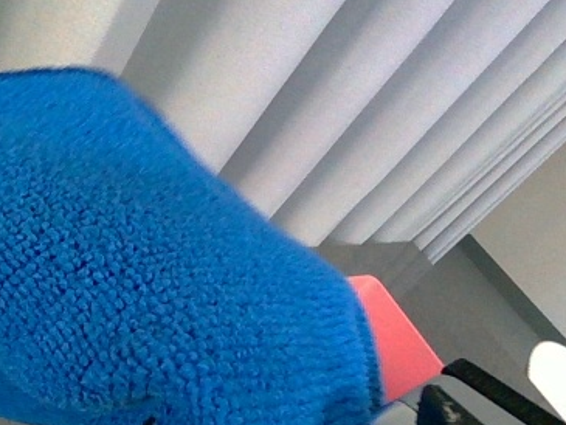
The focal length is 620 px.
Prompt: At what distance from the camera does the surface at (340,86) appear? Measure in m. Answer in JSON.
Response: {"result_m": 0.678}

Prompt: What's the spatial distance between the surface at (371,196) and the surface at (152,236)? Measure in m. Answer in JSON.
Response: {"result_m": 0.919}

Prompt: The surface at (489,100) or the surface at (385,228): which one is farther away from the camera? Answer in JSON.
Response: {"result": "surface at (385,228)"}

